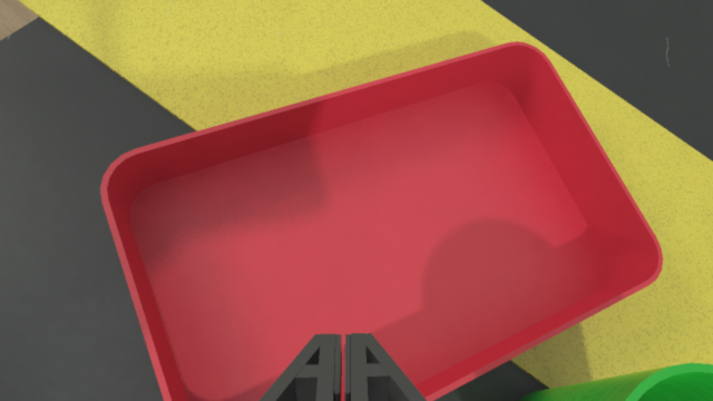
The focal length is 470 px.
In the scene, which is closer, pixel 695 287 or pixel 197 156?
pixel 197 156

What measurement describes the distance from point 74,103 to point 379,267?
18.8 centimetres

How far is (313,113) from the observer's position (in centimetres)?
24.7

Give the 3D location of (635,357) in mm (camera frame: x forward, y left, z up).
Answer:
(269, -158, -89)

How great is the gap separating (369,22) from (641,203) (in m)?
0.211

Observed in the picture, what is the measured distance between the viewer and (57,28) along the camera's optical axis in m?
0.268

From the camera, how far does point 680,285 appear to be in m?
0.290

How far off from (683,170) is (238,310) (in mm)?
301

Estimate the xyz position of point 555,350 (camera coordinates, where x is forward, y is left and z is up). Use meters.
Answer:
(0.261, -0.110, -0.083)

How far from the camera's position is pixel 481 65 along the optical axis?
0.923 ft

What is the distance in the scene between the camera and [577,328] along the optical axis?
0.880 feet

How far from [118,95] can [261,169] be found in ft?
0.297

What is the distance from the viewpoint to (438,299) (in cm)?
25.5

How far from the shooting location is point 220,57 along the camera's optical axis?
281 mm

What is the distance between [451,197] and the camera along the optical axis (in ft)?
0.908

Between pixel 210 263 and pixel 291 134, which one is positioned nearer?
pixel 210 263

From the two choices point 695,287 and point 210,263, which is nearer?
point 210,263
